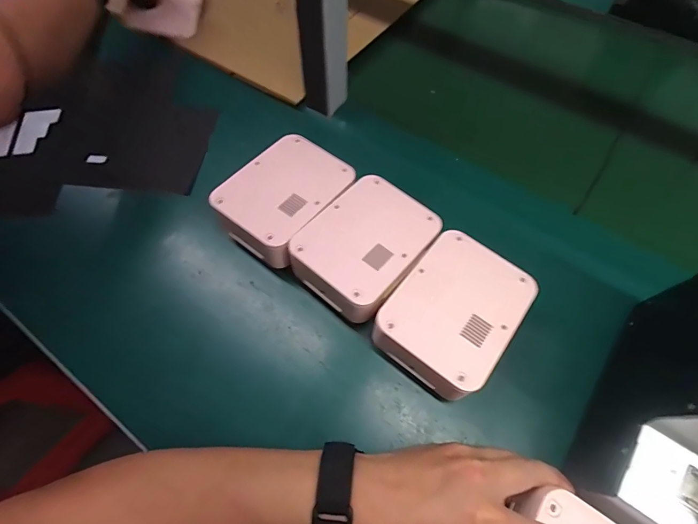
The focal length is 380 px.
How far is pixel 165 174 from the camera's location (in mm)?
834

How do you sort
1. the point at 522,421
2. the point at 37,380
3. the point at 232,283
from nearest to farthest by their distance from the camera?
the point at 522,421 < the point at 232,283 < the point at 37,380

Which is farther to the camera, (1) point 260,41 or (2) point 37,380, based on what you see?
(1) point 260,41

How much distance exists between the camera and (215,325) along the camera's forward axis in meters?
0.383

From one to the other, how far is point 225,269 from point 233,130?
0.192 m

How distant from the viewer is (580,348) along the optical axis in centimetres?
38.5

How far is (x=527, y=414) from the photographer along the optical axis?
34.5 cm

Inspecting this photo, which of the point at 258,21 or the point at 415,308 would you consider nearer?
the point at 415,308

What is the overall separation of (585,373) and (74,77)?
689 millimetres

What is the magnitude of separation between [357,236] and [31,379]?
0.666 m

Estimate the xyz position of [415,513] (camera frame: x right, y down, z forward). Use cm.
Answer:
(4.2, 15.9, 23.9)

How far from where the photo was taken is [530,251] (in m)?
0.441

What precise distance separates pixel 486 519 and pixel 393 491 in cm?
5.8

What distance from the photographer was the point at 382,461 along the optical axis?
0.271 m

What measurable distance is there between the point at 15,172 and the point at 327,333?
431mm

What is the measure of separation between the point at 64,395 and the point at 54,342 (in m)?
0.168

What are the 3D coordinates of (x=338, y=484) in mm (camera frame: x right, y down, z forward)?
(-7, 151, 254)

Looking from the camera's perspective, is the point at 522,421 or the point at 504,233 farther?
the point at 504,233

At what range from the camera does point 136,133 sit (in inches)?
28.57

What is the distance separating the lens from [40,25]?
38.4 cm

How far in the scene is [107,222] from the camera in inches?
19.63

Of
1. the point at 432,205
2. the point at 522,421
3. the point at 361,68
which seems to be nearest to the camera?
the point at 522,421

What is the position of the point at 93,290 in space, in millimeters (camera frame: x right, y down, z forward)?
(-407, 45, 600)
